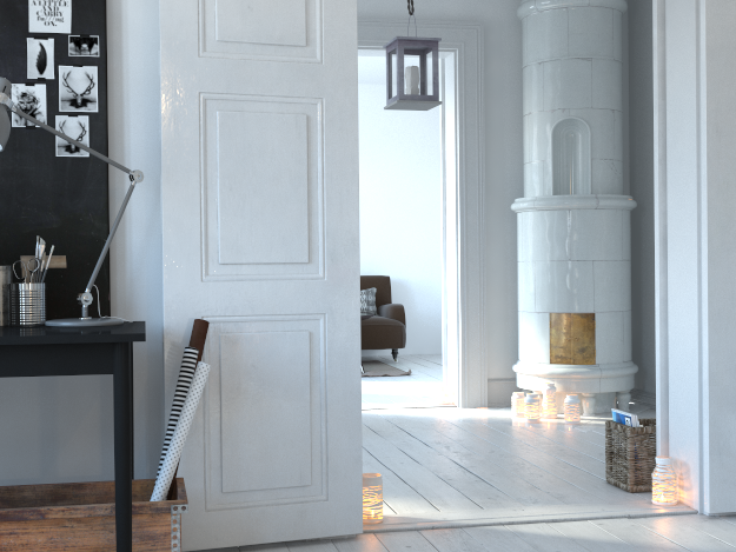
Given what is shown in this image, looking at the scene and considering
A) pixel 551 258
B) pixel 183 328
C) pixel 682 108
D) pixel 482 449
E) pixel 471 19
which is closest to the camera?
pixel 183 328

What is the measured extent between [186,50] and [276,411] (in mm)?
1201

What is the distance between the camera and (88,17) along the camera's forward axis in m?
3.35

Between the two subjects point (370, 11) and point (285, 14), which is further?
point (370, 11)

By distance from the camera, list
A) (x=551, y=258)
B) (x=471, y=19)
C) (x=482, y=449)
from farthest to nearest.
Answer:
1. (x=471, y=19)
2. (x=551, y=258)
3. (x=482, y=449)

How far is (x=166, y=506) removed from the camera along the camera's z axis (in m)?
2.86

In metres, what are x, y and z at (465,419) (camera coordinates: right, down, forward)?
(0.58, 0.86, 6.27)

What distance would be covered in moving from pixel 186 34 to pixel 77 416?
1.29 metres

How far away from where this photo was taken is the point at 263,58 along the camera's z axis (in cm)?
340

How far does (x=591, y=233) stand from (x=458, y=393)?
1362 millimetres

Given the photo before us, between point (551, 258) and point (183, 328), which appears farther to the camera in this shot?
point (551, 258)

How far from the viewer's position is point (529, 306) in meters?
6.53

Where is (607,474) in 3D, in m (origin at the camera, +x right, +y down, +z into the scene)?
(1.01, 0.84, 4.43)

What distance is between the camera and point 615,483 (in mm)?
4361

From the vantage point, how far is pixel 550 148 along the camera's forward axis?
21.2 ft

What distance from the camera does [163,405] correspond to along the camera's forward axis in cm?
331

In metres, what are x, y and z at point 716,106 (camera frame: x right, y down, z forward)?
(1.25, -0.61, 3.78)

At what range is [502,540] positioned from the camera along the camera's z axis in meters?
3.51

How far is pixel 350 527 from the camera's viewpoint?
352cm

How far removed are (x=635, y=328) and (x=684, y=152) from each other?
3245 millimetres

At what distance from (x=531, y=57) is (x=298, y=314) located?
368 centimetres

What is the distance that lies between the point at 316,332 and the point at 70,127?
1.04 meters

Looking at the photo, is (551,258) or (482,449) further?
(551,258)
